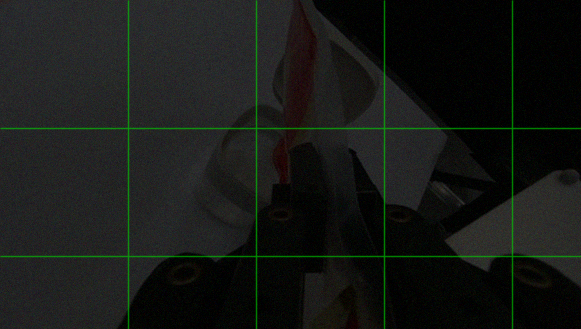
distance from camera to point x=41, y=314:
8.7 inches.
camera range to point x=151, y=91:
12.5 inches.
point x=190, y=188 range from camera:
11.8 inches.
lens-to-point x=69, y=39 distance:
11.8 inches.
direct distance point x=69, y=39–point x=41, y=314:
10.0 inches.
